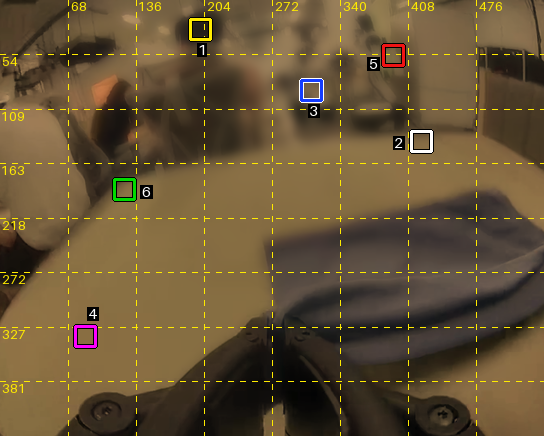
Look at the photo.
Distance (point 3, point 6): 338.2 cm.
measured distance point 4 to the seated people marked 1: 103.9 cm.
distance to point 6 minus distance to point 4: 63.8 cm.
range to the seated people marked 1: 68.6 cm.
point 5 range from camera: 255.4 cm.
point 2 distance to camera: 82.2 cm.
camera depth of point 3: 337.2 cm.
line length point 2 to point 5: 294.2 cm.
